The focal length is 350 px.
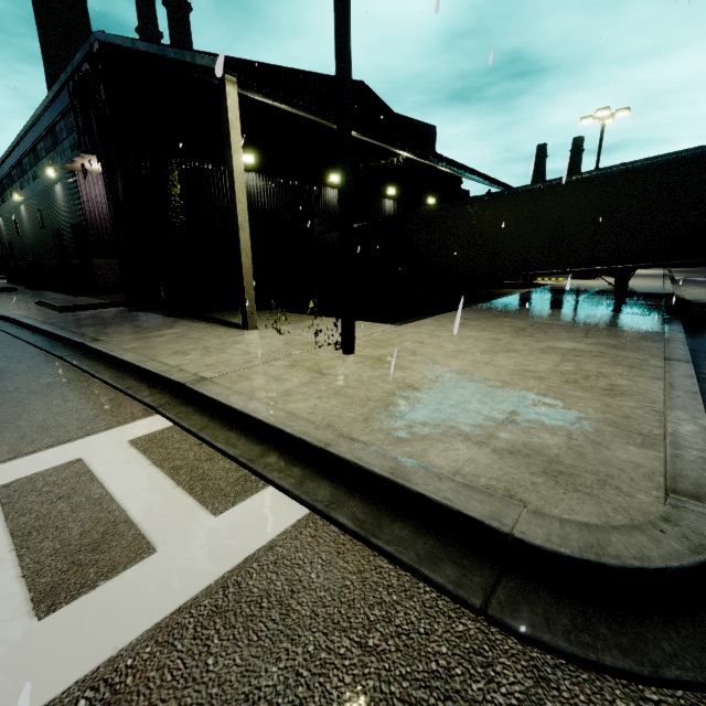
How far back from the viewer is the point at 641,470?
279 cm

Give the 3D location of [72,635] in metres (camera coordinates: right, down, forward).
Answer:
(-1.49, 1.50, 1.88)

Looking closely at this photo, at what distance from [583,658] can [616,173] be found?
39.3ft

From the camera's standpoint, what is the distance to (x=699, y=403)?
13.0 feet

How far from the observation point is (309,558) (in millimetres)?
2336

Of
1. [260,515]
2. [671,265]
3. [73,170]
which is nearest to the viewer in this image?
[260,515]

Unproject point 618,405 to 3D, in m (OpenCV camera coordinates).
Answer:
(3.00, 0.59, 4.00)

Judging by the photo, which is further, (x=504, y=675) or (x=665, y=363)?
(x=665, y=363)

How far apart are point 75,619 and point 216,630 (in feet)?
2.67

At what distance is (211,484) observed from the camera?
3.12 metres

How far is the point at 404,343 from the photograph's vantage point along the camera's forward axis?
6996mm

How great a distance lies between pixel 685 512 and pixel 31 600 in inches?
161

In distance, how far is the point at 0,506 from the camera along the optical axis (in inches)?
113

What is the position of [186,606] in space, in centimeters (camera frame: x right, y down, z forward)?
(-95, 145, 203)

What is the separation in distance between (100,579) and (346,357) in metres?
4.32

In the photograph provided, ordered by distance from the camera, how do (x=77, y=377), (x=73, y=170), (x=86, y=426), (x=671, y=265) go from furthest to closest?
(x=73, y=170), (x=671, y=265), (x=77, y=377), (x=86, y=426)

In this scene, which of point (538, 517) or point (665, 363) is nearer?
point (538, 517)

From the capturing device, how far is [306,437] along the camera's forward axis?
333 cm

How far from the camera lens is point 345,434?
3.38 m

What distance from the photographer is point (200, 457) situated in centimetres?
356

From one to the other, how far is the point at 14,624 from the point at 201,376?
336 centimetres

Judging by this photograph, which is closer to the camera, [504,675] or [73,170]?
[504,675]

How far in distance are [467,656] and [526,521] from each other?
33.4 inches
